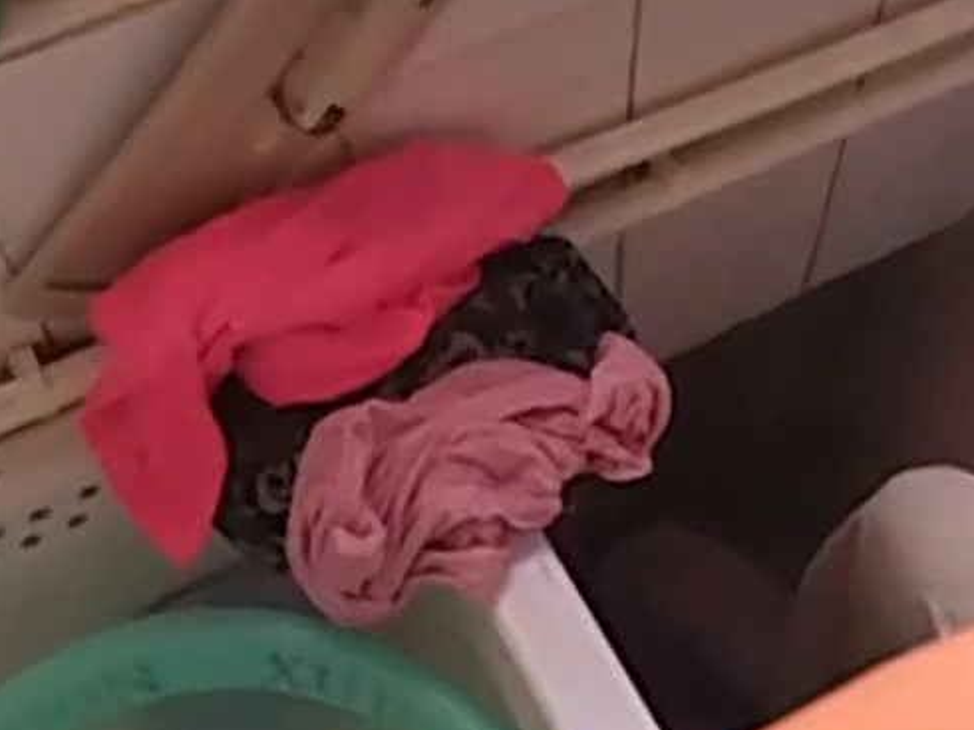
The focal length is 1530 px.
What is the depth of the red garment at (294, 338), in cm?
66.4
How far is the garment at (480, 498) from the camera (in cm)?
65.1
